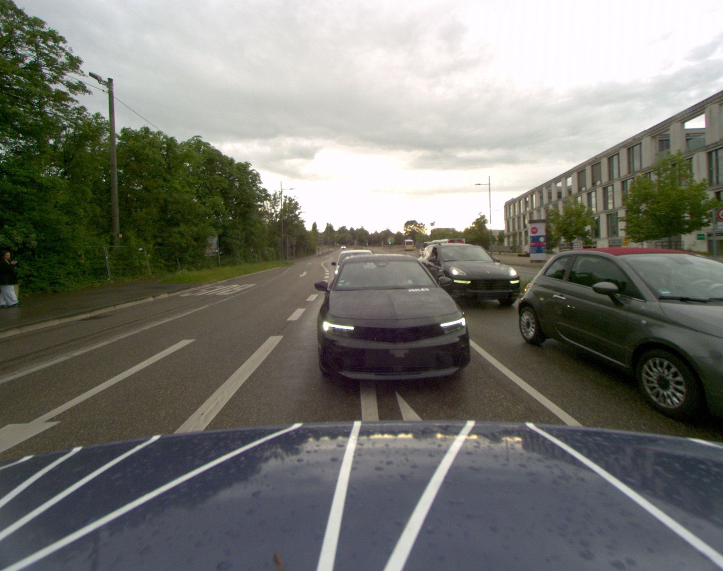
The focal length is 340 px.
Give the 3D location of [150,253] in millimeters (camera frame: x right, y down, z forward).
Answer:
(-13591, -2160, 21251)

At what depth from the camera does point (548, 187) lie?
219 ft

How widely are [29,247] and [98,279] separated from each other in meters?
4.53

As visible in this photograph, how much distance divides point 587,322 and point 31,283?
1828 cm

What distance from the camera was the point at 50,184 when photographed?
1247cm

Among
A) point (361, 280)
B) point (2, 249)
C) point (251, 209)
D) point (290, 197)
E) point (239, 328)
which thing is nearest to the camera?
point (361, 280)

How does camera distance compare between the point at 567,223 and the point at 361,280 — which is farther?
the point at 567,223

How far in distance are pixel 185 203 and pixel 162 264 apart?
555 centimetres

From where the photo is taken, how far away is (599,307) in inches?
143

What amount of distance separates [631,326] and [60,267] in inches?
764

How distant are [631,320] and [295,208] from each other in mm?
57236

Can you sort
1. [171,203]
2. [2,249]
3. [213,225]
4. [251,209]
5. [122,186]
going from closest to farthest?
[2,249], [122,186], [171,203], [213,225], [251,209]

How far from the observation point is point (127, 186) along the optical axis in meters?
20.8

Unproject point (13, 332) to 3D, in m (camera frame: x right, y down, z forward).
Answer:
(-7.84, 1.03, 7.60)

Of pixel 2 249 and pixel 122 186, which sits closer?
pixel 2 249

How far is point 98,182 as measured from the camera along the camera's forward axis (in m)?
19.5

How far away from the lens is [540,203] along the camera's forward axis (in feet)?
234

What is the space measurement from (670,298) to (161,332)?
9.16 meters

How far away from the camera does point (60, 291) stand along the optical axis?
1411 centimetres

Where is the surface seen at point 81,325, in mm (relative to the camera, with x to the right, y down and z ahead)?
(-7765, 1073, 9359)

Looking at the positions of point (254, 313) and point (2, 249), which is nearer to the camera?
point (254, 313)

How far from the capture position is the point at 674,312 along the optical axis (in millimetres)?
3149

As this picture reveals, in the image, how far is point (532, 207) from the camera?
2976 inches
